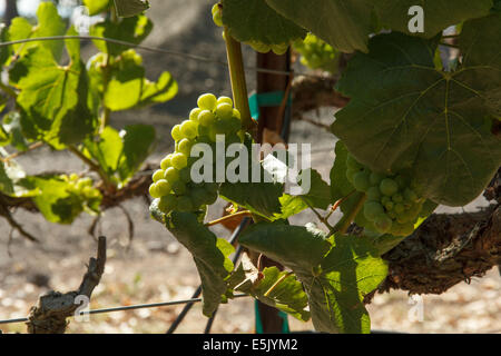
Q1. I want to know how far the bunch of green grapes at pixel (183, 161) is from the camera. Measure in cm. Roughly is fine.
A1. Estimated at 63 cm.

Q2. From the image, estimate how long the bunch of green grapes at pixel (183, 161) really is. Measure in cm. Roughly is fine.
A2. 10 cm, roughly.

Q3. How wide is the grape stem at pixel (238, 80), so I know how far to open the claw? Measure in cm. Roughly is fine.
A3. Around 1 cm across.

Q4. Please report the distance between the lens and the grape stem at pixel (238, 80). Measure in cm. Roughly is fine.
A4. Somewhere near 66 cm.

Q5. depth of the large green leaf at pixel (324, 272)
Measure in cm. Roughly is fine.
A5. Roughly 66 cm.

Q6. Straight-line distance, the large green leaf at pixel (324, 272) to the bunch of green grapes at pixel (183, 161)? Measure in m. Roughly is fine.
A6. roughly 0.14 m

